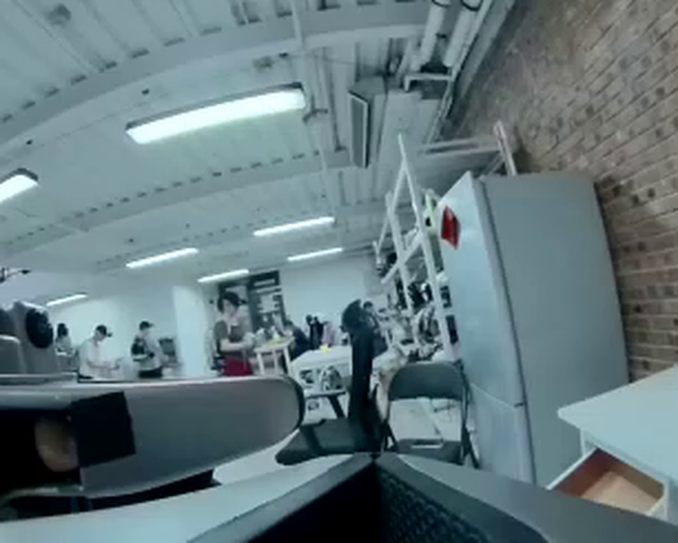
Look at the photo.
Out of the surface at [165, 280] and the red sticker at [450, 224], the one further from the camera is the surface at [165, 280].
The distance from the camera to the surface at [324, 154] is 11.9 ft.
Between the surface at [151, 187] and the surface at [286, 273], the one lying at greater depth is the surface at [286, 273].
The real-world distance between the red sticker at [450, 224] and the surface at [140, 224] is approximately 13.6 ft.
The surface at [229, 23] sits 5.9 ft from the camera.
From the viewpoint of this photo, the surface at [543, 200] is 3.6 ft away.
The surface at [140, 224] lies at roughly 13.5 ft from the camera.
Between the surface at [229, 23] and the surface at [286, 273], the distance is 9.9 ft.
